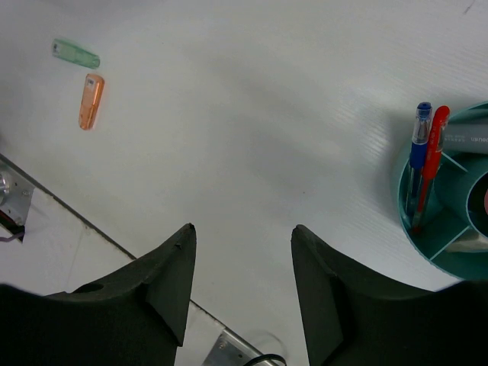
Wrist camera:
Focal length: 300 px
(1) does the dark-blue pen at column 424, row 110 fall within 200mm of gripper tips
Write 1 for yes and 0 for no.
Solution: 1
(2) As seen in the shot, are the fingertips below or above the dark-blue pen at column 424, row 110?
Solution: below
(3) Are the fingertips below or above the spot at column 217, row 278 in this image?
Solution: above
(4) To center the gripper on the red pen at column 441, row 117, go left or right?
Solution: right
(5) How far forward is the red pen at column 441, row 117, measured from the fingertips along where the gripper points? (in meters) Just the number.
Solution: 0.090
